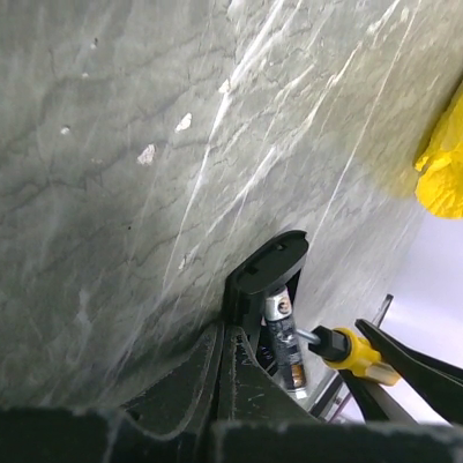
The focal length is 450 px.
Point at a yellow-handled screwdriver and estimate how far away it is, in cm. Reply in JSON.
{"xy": [344, 351], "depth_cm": 20.3}
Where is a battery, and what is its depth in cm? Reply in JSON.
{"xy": [277, 308], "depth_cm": 15.4}
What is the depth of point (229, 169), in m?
0.11
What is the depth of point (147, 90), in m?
0.07
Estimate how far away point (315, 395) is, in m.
0.52
